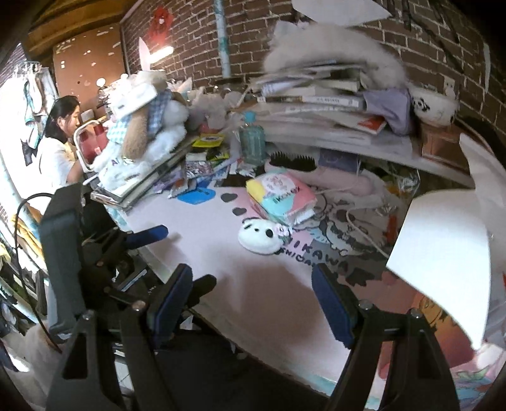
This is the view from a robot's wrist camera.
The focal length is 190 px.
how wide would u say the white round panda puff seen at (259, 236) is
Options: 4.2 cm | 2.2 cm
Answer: 4.2 cm
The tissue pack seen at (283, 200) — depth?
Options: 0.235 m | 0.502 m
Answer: 0.235 m
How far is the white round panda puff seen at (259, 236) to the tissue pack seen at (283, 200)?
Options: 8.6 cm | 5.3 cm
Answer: 5.3 cm
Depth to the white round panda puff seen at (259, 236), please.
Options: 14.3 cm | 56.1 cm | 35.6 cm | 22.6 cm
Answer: 22.6 cm
